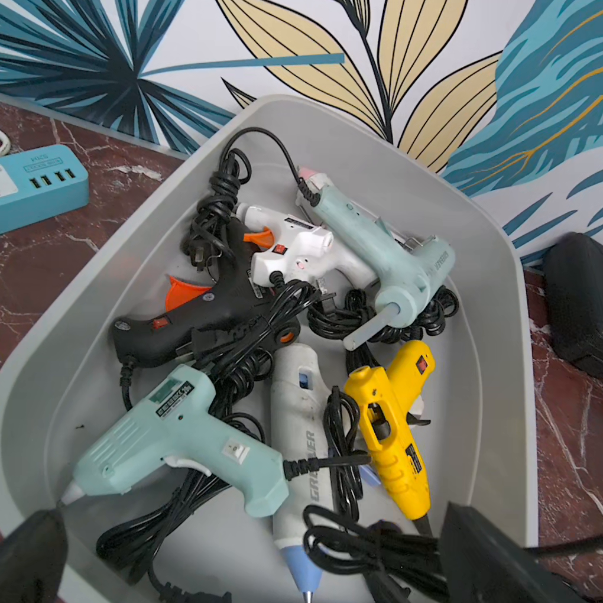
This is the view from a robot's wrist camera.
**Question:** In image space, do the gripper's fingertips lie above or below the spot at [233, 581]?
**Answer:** The gripper's fingertips appear above the spot at [233, 581] in the image.

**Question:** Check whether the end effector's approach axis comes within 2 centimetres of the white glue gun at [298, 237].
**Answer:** No.

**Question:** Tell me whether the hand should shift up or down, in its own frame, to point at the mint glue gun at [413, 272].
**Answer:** In gripper coordinates, pointing straight at the mint glue gun at [413, 272] requires the gripper to move down.

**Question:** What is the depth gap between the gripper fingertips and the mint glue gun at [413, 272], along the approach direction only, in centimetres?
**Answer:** Roughly 28.1 centimetres.

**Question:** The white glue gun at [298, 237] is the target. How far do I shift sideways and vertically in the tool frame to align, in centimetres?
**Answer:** To center the white glue gun at [298, 237] on the tool axis, the gripper moves 4.2 centimetres right and 2.9 centimetres down.

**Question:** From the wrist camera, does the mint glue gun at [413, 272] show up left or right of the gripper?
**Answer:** right

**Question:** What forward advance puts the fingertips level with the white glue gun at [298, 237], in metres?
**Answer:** The white glue gun at [298, 237] is 0.287 metres ahead.

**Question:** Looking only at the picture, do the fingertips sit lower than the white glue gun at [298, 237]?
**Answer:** Yes.

